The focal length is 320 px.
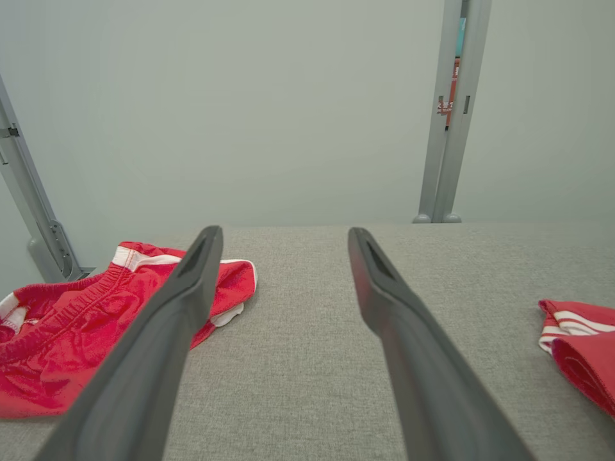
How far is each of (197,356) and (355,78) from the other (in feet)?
1.899

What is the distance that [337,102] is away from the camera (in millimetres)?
643

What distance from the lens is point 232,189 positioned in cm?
73.4

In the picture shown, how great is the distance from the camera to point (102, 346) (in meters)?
0.237

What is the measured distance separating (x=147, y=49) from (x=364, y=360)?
0.687 m

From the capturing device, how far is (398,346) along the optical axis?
3.01 inches

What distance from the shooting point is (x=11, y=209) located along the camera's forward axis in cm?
60.8

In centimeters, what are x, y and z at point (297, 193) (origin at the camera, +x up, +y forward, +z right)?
(8.7, 73.7, -2.3)

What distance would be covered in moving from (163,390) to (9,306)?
0.307m

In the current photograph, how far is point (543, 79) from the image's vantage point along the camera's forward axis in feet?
2.036

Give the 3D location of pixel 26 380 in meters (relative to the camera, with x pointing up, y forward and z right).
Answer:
(-0.120, 0.218, -0.220)

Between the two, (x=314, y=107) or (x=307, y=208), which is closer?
(x=314, y=107)

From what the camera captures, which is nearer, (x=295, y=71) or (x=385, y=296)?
(x=385, y=296)

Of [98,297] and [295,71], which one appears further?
[295,71]

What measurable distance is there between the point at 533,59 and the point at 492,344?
0.602m

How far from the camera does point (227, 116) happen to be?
2.144ft

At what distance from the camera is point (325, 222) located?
0.774 metres

